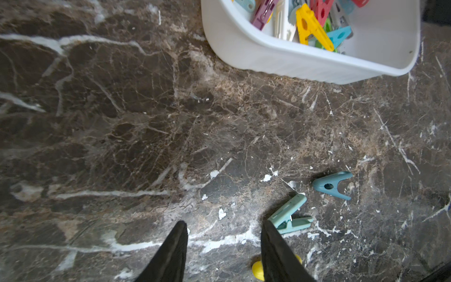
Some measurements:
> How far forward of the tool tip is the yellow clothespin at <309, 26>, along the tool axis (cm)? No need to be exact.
Roughly 14cm
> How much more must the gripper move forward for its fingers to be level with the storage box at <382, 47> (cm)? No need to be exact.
Roughly 16cm
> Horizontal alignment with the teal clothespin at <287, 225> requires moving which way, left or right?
Right
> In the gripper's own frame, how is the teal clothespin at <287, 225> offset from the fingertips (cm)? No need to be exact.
Right 7cm; down 7cm; forward 5cm
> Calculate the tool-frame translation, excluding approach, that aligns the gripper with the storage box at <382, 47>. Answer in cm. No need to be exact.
Right 20cm; up 10cm
